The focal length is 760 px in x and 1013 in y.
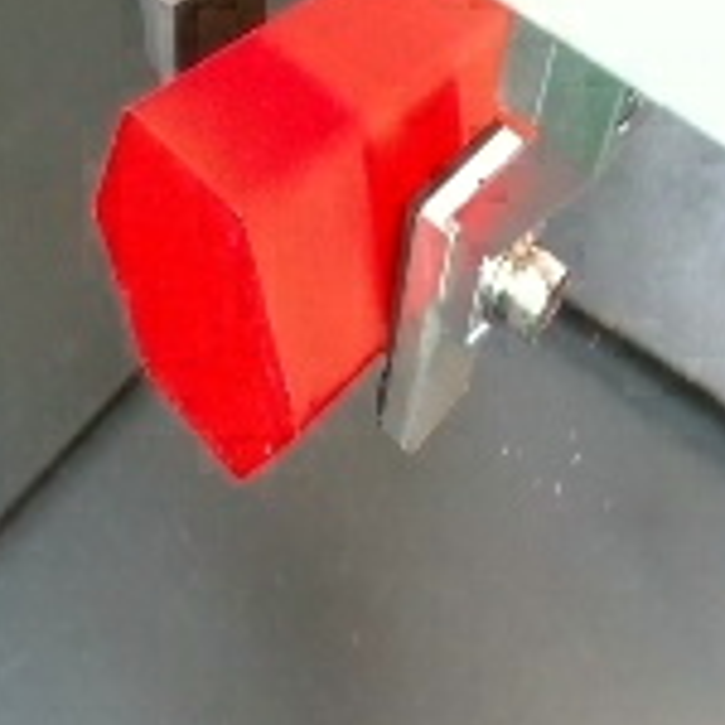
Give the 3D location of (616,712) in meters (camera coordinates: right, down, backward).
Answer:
(0.074, 0.077, -0.227)

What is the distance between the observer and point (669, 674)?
0.236 m

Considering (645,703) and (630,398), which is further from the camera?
(630,398)

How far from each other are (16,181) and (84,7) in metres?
0.051

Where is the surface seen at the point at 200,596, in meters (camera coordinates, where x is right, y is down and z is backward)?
(-0.050, 0.054, -0.225)

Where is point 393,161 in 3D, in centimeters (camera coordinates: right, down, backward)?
(0.5, -2.4, -12.7)

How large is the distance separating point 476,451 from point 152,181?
0.567 feet

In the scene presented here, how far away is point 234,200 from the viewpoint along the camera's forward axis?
0.353 feet

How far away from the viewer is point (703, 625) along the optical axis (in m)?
0.246

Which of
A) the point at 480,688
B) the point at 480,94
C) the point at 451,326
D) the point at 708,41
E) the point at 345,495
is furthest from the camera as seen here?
the point at 345,495

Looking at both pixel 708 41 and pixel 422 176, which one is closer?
pixel 708 41

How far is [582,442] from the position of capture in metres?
0.275

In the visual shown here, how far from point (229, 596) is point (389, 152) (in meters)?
0.136

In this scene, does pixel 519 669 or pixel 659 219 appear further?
pixel 659 219

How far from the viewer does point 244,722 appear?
0.208m

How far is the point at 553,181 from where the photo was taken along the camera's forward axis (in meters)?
0.114

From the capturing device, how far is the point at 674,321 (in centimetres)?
28.5

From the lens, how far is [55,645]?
0.691 feet

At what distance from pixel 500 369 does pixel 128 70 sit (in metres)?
0.154

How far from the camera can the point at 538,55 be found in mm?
109

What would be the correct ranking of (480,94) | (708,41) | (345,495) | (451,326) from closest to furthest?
(708,41) < (451,326) < (480,94) < (345,495)

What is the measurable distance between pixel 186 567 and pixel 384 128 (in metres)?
0.142

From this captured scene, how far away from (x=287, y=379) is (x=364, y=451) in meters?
0.145
